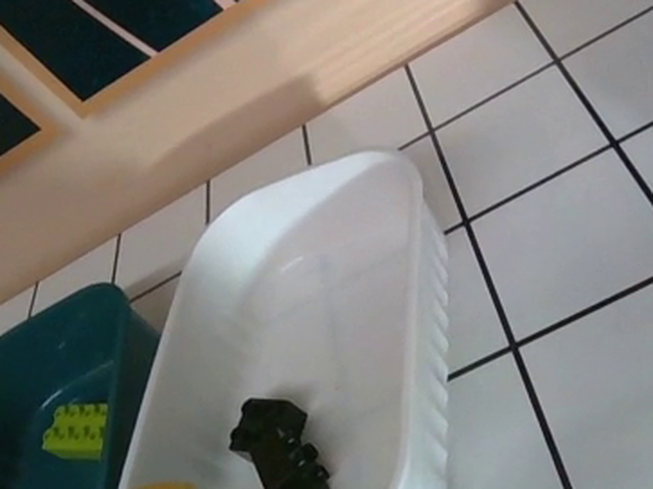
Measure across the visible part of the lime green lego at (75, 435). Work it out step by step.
Real size ≈ 3.5 cm
Edges: (75, 405), (75, 459)
Apparent size = 459 − 405 = 54 px
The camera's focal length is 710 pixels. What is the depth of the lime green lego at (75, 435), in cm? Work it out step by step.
Distance from the camera = focal length × real size / apparent size = 710 × 3.5 / 54 = 46.0 cm
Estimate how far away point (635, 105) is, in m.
0.432
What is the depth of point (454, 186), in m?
0.467
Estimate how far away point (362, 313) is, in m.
0.434
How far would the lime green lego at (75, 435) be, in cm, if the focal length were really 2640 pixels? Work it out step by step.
Distance from the camera = focal length × real size / apparent size = 2640 × 3.5 / 54 = 171.1 cm
